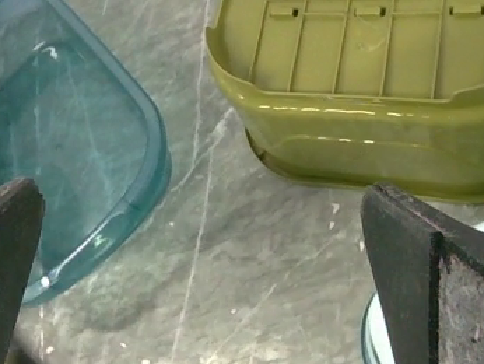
Along the approach vector, what's the offset from the TCP to the overturned olive-green slotted plastic crate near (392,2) in inches? Reply in plain English. -> The fingertips would draw even with the overturned olive-green slotted plastic crate after a forward move of 8.8in.
Should the hand be moved left or right to match up with the overturned olive-green slotted plastic crate? Reply in plain English. -> Compared with the jaws, the overturned olive-green slotted plastic crate is off to the right.
